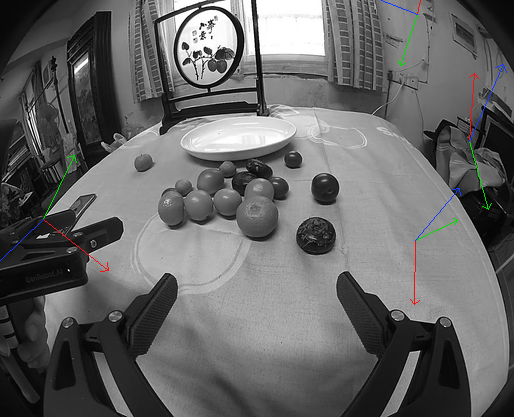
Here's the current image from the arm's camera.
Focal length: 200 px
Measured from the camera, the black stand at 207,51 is 42.7 cm away.
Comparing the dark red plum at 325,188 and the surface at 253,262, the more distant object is the dark red plum at 325,188.
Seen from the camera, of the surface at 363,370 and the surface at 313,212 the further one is the surface at 313,212.
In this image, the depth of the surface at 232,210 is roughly 23.7 cm.
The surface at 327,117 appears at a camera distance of 51.5 cm.
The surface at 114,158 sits 45.1 cm from the camera.
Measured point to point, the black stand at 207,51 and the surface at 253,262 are 61.7 cm apart.
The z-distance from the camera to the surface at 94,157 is 130.2 cm.
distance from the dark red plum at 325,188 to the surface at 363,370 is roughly 20.8 cm
